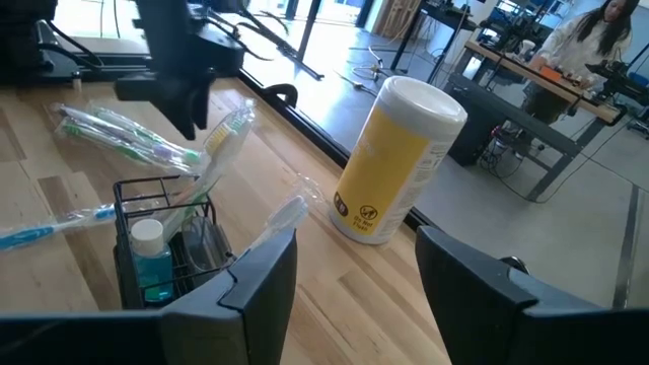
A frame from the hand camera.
- Where does the bottle at pixel [152, 252] sit relative to the end effector, in its frame, along all three axes? (in centimetres) Don't use digits.
- fifteen centimetres to the left, nine centimetres down, twelve centimetres forward
- Sideways distance, fingertips to the white cap at pixel [147, 229]? (in centimetres) Don't use digits.
- fifteen centimetres to the left
- How far should the end effector advance along its axis to be level with the white cap at pixel [147, 229]? (in centimetres) Don't use digits.
- thirteen centimetres
